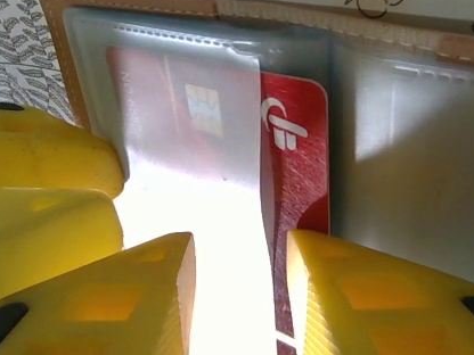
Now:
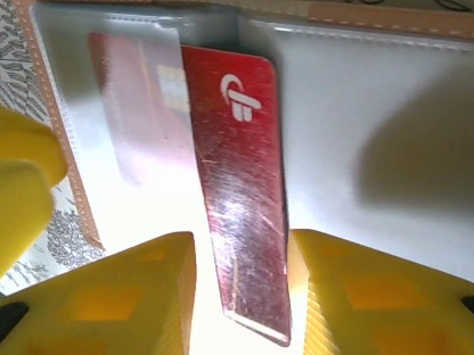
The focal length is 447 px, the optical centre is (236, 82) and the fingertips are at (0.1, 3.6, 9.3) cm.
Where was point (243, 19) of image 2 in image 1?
[339, 48]
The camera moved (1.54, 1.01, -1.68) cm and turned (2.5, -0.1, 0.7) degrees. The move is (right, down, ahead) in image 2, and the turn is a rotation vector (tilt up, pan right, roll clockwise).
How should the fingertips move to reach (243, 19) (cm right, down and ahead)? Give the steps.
Match in image 1: (339, 48)
Lens distortion: small
With the camera's turn undone = (339, 48) rotated by (-2.5, 0.1, -0.7) degrees = (339, 66)
Parallax in x = 339 − 243 = 96 px
Pixels from centre = 339 − 236 = 103 px
Depth = (focal length × move right − pixels from centre × move ahead) / parallax = (447 × 1.54 − 103 × (-1.68)) / 96 = (688.38 − (-173.04)) / 96 = 861.42 / 96 = 9.0 cm
Right of the camera = (x − centre x) × depth / focal length = (243 − 236) × 9.0 / 447 = 0.1 cm
Down from the camera = (y − centre y) × depth / focal length = (19 − 82) × 9.0 / 447 = -1.3 cm
Offset = (right, down, depth) − fingertips = (0.1, -1.3, 9.0) − (0.1, 3.6, 9.3) = (0.0, -4.9, -0.3) cm
Between the fingers? no
